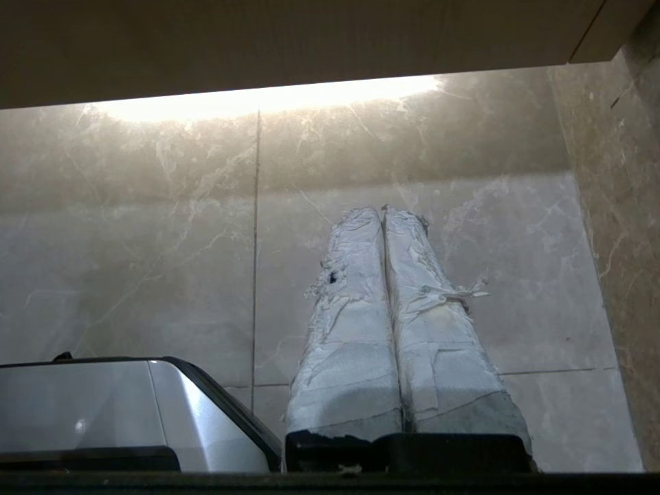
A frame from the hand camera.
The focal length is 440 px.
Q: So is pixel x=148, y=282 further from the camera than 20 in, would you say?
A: yes
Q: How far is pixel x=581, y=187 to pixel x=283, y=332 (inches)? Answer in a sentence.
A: Pixel x=581, y=187 and pixel x=283, y=332 sit about 21.8 in from each other.
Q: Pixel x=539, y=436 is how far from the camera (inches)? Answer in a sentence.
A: The camera is separated from pixel x=539, y=436 by 25.0 in.
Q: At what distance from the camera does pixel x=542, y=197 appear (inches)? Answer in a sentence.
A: Pixel x=542, y=197 sits 29.4 in from the camera.
